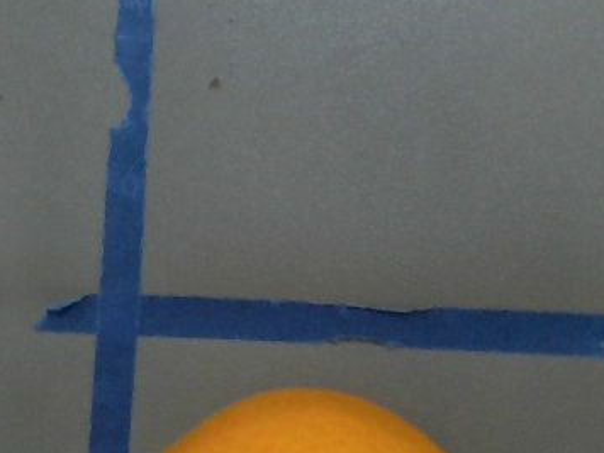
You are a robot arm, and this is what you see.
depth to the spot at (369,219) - 19 centimeters
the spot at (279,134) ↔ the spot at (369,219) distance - 3 centimeters
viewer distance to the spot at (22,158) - 19 centimeters
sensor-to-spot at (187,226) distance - 19 centimeters
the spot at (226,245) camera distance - 19 centimeters
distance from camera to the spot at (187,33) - 19 centimeters
